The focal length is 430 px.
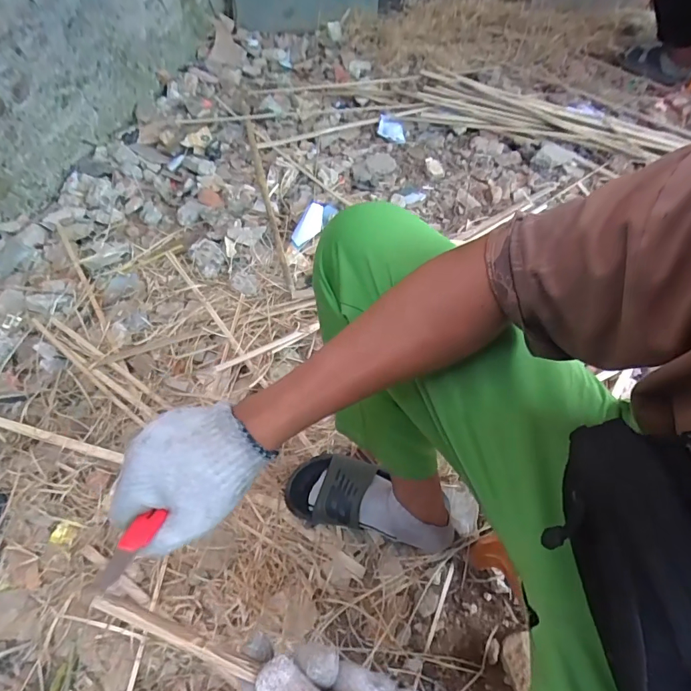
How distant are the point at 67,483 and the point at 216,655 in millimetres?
632

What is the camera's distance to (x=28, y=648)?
0.669 metres

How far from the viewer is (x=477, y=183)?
1.221 metres

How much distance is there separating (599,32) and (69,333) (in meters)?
2.143

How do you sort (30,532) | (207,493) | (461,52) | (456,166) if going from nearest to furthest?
(207,493), (30,532), (456,166), (461,52)

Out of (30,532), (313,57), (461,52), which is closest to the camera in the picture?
(30,532)

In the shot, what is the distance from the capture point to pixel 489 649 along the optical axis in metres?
0.638

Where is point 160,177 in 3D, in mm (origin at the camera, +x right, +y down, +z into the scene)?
(-603, -546, 1388)

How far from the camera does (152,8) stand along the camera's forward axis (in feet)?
5.597

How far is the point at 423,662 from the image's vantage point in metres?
0.646

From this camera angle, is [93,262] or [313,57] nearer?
[93,262]

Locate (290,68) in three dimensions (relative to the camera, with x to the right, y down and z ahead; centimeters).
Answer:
(-25.0, -125.8, 194.0)

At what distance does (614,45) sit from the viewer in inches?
65.85

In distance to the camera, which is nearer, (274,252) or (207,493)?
(207,493)

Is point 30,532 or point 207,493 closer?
point 207,493

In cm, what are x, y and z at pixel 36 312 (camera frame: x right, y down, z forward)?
(-73.4, -7.9, 101.4)

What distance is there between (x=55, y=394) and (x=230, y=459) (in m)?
0.759

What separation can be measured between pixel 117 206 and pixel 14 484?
884 mm

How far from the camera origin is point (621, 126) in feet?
4.408

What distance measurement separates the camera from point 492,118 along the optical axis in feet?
4.513

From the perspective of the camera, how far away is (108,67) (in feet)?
4.866

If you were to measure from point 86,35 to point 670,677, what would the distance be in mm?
1938

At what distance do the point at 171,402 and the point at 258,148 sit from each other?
929mm
